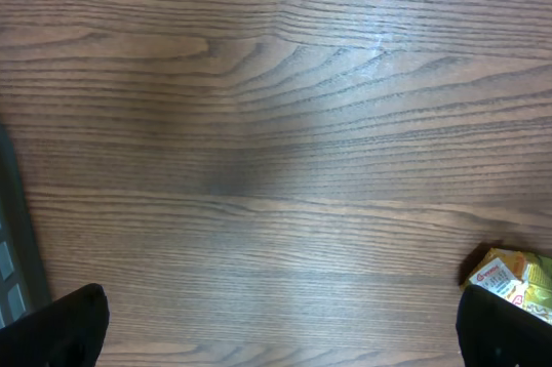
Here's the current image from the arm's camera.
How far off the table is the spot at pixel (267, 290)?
Approx. 0.0 cm.
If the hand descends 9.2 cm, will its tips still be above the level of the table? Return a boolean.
True.
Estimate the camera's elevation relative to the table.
Approx. 26.7 cm.
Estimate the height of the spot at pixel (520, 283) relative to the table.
Approx. 3.6 cm.
